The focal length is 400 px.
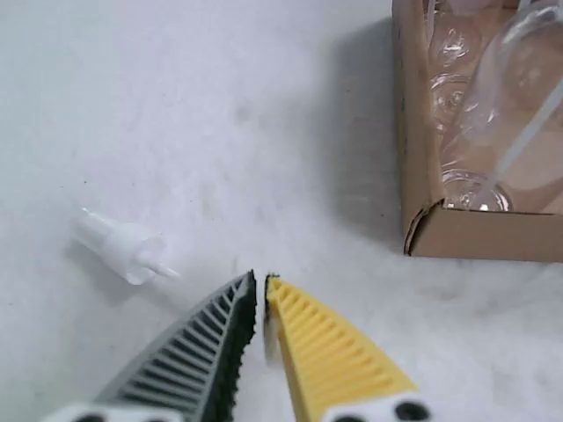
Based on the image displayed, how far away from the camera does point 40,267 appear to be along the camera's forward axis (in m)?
0.164

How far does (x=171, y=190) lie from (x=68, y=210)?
1.76 inches

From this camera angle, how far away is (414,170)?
0.464ft

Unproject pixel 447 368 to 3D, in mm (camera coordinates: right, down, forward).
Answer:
(63, 58, 144)

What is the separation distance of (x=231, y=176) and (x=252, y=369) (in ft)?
0.261

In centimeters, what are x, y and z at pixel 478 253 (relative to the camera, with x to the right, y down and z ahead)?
(7.7, 1.7, 15.1)

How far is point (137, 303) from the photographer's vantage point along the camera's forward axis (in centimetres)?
15.8

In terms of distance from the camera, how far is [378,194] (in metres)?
0.170

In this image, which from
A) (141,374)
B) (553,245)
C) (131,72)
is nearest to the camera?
(141,374)

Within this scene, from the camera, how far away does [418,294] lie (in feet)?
0.505

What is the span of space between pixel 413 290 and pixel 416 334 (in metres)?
0.016

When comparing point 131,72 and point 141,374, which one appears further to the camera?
point 131,72

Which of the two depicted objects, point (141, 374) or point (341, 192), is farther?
point (341, 192)

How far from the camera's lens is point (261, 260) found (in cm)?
16.2

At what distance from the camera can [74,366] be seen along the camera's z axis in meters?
0.151

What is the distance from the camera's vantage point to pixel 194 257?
163 mm

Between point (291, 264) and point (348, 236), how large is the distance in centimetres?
2.6

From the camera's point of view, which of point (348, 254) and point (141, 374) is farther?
point (348, 254)

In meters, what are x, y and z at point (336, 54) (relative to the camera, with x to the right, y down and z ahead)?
(0.032, -0.075, 0.197)

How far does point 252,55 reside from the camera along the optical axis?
0.651 ft

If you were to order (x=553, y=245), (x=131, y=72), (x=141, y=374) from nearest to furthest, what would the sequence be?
(x=141, y=374) → (x=553, y=245) → (x=131, y=72)

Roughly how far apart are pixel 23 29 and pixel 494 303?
0.842ft

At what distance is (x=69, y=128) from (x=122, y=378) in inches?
5.49
